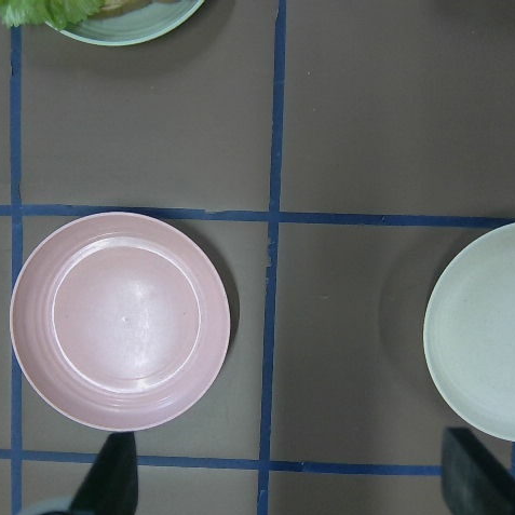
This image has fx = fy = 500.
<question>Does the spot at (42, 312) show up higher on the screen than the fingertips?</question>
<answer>Yes.</answer>
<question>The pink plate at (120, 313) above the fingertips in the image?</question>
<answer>Yes.</answer>
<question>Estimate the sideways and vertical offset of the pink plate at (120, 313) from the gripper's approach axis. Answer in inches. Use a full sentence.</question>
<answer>To center the pink plate at (120, 313) on the tool axis, the gripper moves 5.4 inches left and 1.2 inches down.</answer>
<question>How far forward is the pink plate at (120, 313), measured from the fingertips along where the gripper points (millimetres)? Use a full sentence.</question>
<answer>The gripper's remaining advance to be level with the pink plate at (120, 313) is 319 millimetres.</answer>
